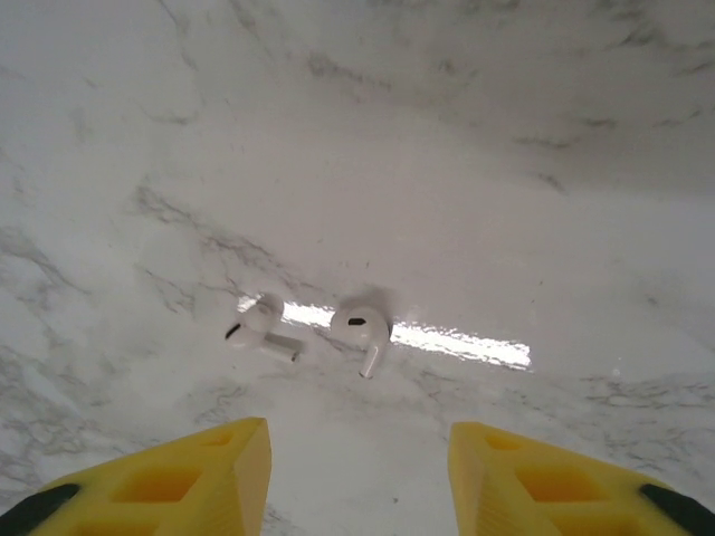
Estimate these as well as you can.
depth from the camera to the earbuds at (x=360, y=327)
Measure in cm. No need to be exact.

approximately 16 cm

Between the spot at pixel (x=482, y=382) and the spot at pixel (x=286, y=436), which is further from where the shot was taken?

the spot at pixel (x=286, y=436)

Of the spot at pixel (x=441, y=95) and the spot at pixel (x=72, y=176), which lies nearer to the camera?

the spot at pixel (x=441, y=95)

